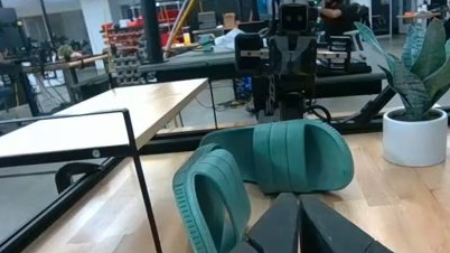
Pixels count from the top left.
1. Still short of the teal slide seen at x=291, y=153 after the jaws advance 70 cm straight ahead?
No.
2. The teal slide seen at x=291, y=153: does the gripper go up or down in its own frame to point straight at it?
Down.
